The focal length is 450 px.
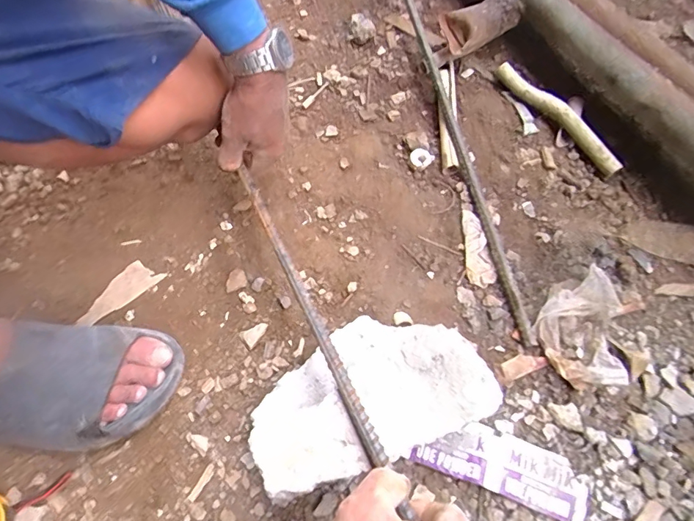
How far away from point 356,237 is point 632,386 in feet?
1.080

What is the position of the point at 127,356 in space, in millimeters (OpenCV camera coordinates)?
(-221, 96, 456)

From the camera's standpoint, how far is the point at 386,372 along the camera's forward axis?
372mm

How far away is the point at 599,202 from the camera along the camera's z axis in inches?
22.48

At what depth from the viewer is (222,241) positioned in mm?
556

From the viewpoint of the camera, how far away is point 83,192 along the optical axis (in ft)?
1.969

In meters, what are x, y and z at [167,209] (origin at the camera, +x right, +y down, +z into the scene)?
(-0.232, -0.066, 0.587)

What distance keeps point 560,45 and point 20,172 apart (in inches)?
30.96

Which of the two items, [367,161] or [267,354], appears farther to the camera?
[367,161]

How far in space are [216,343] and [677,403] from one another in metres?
0.474

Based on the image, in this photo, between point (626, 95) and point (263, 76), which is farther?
point (626, 95)

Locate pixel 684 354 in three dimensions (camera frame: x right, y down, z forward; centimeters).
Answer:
(35.3, 9.9, 47.4)

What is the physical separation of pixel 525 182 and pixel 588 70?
231mm

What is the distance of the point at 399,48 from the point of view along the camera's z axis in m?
0.734

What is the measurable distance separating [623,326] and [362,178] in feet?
1.117

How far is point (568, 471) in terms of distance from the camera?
16.57 inches

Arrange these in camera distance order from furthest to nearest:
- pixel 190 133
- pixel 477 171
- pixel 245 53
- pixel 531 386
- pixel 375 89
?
1. pixel 375 89
2. pixel 477 171
3. pixel 190 133
4. pixel 531 386
5. pixel 245 53

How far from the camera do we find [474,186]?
0.559 metres

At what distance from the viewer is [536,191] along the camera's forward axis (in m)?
0.584

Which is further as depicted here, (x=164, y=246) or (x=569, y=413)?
(x=164, y=246)

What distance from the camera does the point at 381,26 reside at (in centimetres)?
75.6

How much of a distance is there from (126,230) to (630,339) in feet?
1.940

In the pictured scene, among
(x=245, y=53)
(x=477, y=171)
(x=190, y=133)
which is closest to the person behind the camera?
(x=245, y=53)
